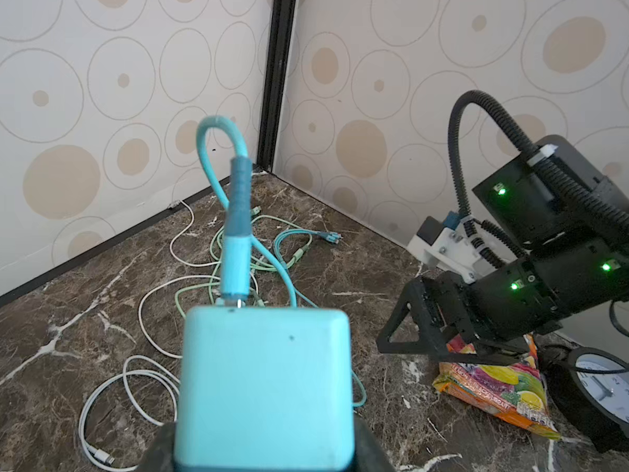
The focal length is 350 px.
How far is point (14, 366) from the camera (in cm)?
39.9
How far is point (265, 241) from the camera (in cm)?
59.3
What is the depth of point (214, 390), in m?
0.079
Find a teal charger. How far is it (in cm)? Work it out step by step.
Position in the image: (264, 423)
Edge pixels: (178, 417), (352, 422)
Apparent size = sqrt((352 - 178)^2 + (422 - 417)^2) = 174 px
Real size: about 3.9 cm
Distance from the camera = focal length * real size / apparent size = 350 * 3.9 / 174 = 7.8 cm
